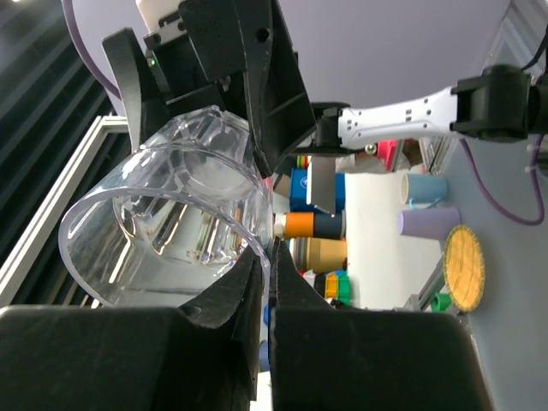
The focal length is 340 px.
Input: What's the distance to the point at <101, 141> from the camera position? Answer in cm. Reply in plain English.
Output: It's 88.9 cm away.
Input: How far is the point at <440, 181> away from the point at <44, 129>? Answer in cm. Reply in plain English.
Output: About 266.5 cm apart.
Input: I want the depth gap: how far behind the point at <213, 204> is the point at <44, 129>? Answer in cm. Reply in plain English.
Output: Roughly 229.6 cm farther from the camera.
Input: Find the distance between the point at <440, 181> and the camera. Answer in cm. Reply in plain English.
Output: Its depth is about 87.7 cm.
